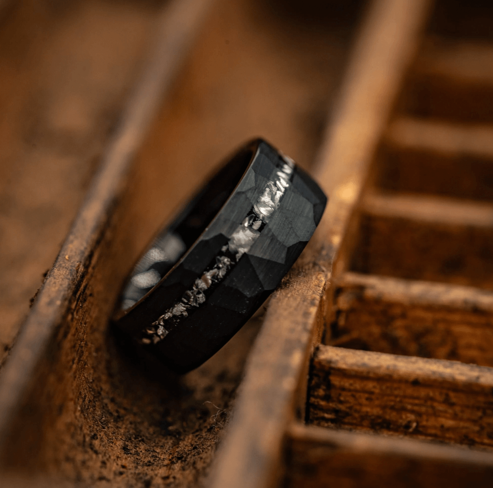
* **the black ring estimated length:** 2.2cm
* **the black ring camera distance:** 6.1cm
